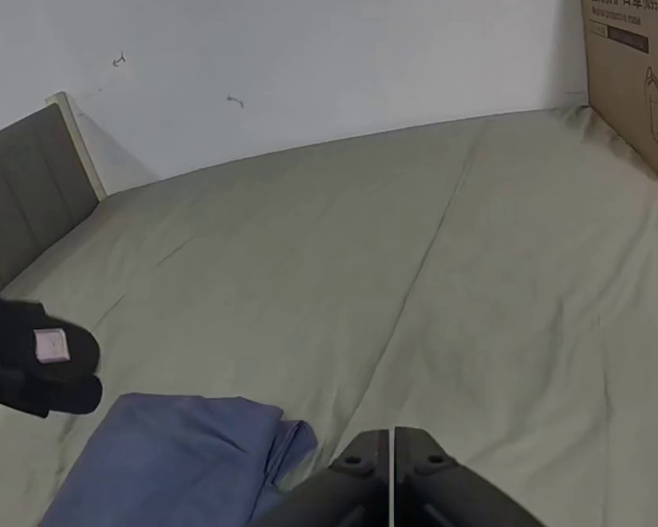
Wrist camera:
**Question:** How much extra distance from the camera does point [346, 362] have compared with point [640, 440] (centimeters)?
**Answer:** 17.8

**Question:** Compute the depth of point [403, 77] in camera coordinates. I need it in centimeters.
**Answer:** 106.7

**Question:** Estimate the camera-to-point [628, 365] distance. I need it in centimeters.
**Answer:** 34.8

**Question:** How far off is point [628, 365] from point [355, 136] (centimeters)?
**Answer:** 97.0

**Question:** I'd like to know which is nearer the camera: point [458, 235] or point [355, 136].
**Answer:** point [458, 235]

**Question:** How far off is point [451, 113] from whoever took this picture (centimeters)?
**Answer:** 109.1

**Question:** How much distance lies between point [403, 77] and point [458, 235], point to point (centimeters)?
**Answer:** 62.8

